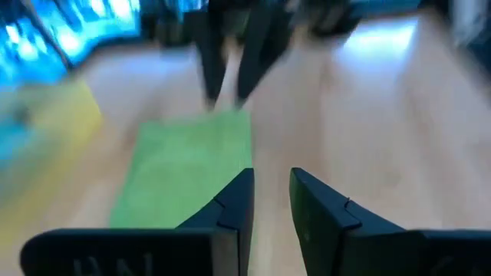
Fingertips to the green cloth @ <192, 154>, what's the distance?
It's 22.5 cm.
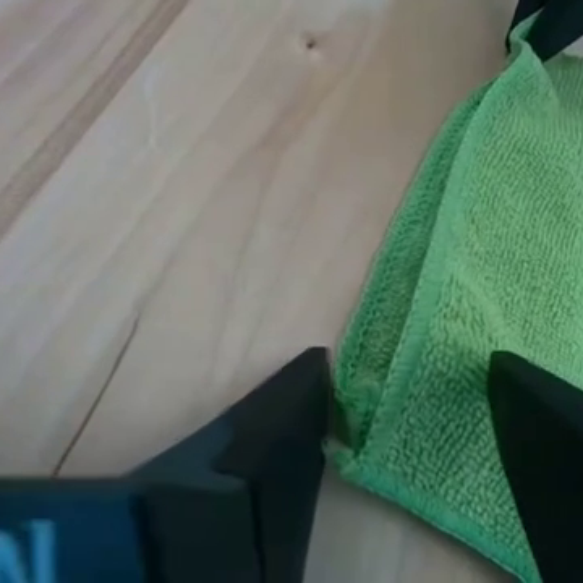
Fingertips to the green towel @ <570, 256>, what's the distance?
It's 7.7 cm.
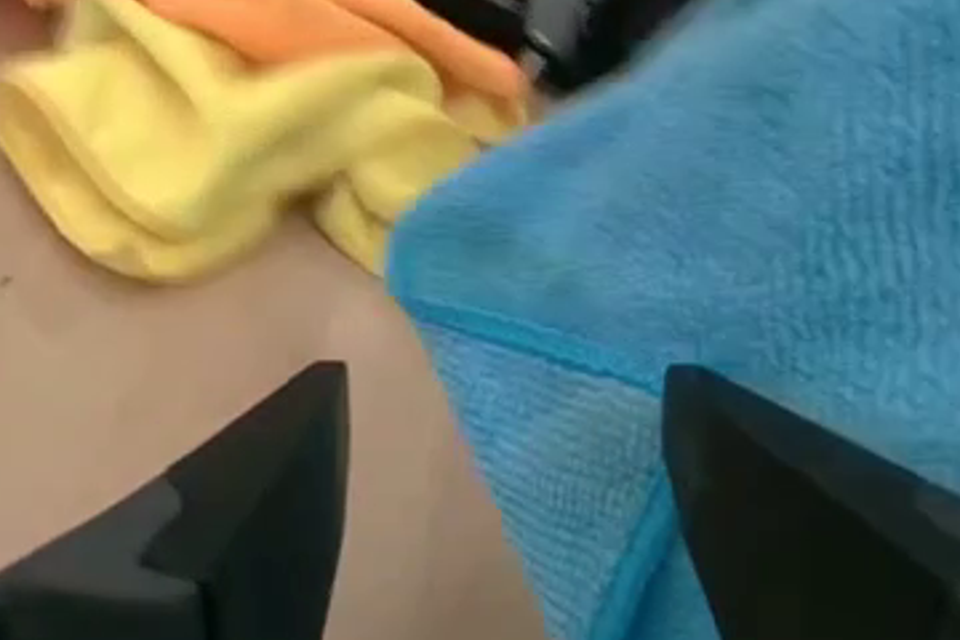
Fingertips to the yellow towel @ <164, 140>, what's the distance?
It's 20.2 cm.
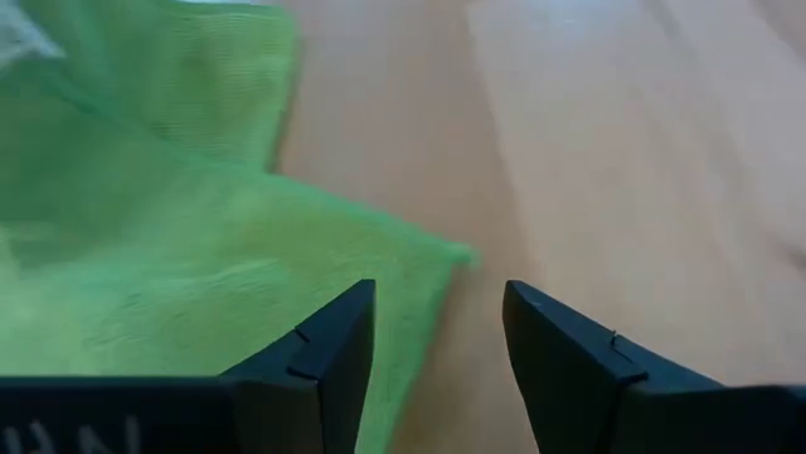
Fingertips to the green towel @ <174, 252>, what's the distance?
It's 11.7 cm.
